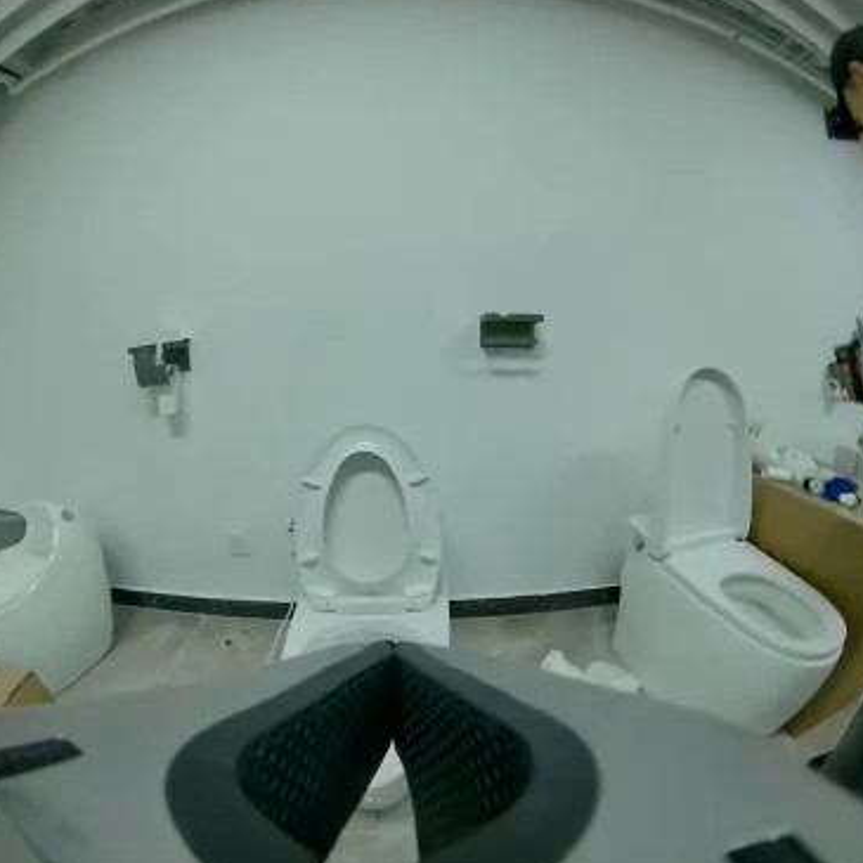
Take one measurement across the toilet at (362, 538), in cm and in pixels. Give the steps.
Actual size ~ 34.4 cm
Endpoints: (297, 544), (441, 533)
Size in pixels = sqrt((441 - 297)**2 + (544 - 533)**2) = 144 px
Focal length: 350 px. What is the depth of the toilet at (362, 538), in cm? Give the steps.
Depth = focal length * actual size / size in pixels = 350 * 34.4 / 144 = 83.6 cm
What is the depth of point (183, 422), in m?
1.113
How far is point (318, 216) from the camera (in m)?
0.934
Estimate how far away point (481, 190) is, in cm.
90.9
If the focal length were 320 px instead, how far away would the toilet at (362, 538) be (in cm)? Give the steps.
Depth = focal length * actual size / size in pixels = 320 * 34.4 / 144 = 76.4 cm
